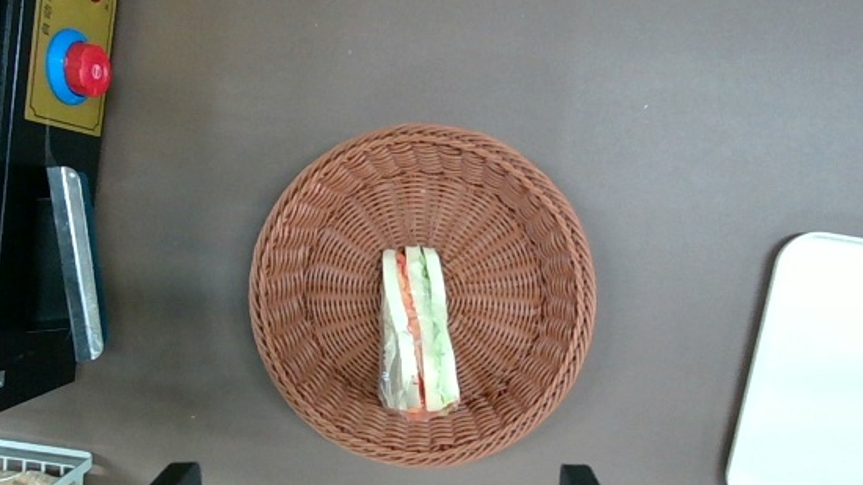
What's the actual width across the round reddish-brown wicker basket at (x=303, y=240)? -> Close to 29.3 cm.
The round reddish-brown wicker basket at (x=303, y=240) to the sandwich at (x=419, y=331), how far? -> Around 14.6 cm, point to point.
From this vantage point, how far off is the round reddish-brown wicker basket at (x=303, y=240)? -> The depth is 54.7 cm.
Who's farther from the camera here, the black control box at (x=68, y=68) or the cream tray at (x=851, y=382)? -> It would be the cream tray.
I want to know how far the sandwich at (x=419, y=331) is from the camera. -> It's 48.1 cm away.
